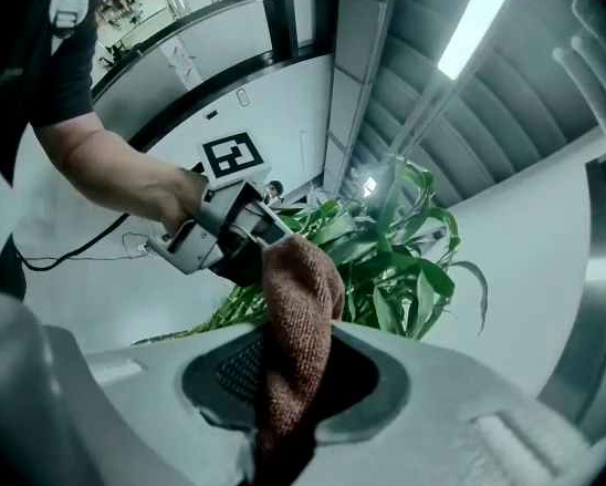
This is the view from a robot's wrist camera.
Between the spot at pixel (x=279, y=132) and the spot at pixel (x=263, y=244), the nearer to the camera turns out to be the spot at pixel (x=263, y=244).
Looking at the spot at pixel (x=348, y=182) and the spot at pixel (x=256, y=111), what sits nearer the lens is the spot at pixel (x=256, y=111).
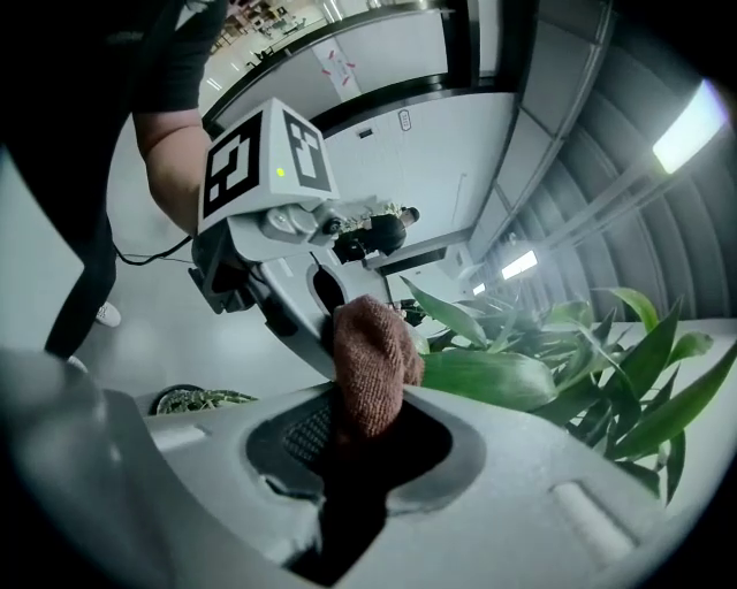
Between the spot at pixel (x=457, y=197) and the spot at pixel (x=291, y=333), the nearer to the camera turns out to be the spot at pixel (x=291, y=333).
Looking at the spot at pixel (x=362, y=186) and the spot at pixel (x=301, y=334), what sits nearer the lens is the spot at pixel (x=301, y=334).
